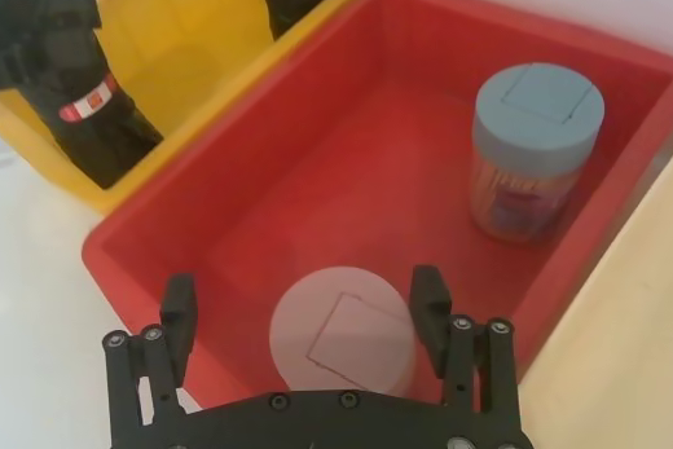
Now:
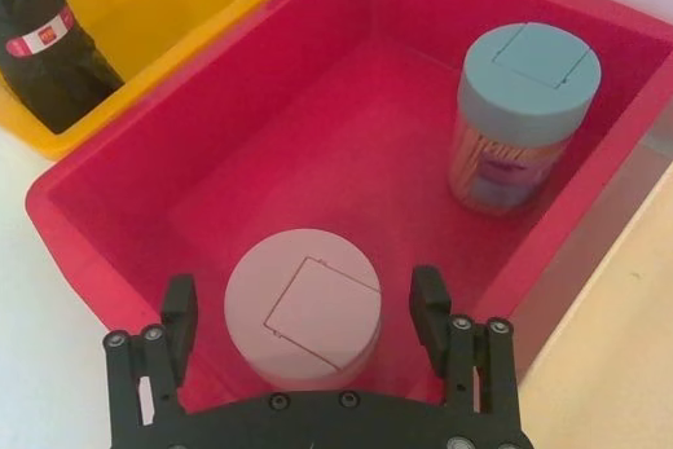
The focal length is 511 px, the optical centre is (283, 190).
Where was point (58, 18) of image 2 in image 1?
[104, 84]
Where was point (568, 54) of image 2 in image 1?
[572, 91]
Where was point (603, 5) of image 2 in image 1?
[604, 41]
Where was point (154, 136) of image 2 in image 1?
[193, 186]
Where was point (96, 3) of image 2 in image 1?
[130, 63]
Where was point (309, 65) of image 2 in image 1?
[332, 109]
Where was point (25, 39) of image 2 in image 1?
[75, 105]
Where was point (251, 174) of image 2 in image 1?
[283, 214]
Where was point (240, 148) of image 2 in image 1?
[271, 191]
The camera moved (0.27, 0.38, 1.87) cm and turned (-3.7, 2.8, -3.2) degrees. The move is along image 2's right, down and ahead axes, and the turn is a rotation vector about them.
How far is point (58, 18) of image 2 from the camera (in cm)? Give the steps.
Match in image 1: (104, 84)
Lens distortion: small
Without the rotation = (104, 84) rotated by (3.7, -2.8, 3.2) degrees = (80, 36)
Disparity in x = 80 - 58 = 22 px
Pixels from centre = 80 - 283 = -203 px
Depth = (focal length * move right - pixels from centre * move ahead) / disparity = (511 * 0.27 - (-203) * 1.87) / 22 = (137.97 - (-379.61)) / 22 = 517.58 / 22 = 23.5 cm
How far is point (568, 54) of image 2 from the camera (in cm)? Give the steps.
Match in image 1: (572, 91)
Lens distortion: small
Without the rotation = (572, 91) rotated by (3.7, -2.8, 3.2) degrees = (549, 75)
Disparity in y = 75 - 54 = 21 px
Pixels from centre = 75 - 190 = -115 px
Depth = (focal length * move down - pixels from centre * move ahead) / disparity = (511 * 0.38 - (-115) * 1.87) / 21 = (194.18 - (-215.05)) / 21 = 409.23 / 21 = 19.5 cm
